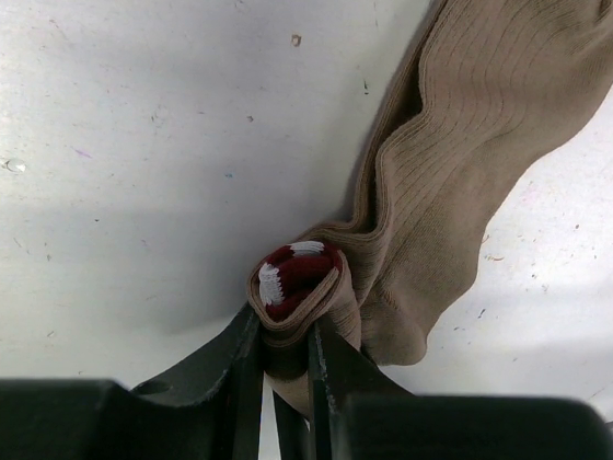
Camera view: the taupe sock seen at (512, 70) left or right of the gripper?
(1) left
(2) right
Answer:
2
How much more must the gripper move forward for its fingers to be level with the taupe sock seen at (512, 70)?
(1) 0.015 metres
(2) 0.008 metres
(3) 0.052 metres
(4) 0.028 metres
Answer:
3
